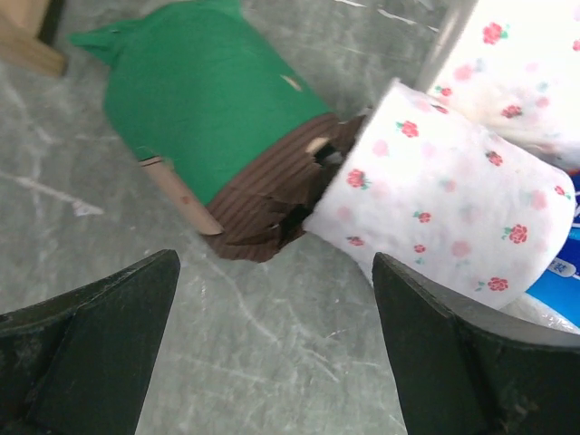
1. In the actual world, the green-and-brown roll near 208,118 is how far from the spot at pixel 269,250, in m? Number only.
0.084
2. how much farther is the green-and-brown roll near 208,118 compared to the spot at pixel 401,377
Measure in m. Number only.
0.075
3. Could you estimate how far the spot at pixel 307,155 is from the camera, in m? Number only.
0.188
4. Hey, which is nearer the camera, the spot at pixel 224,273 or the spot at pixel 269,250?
spot at pixel 269,250
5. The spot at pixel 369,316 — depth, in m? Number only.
0.284
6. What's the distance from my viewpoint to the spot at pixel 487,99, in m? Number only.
0.196
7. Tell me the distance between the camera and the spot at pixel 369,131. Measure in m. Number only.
0.175
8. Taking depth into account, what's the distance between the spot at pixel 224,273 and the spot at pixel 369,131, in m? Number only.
0.171
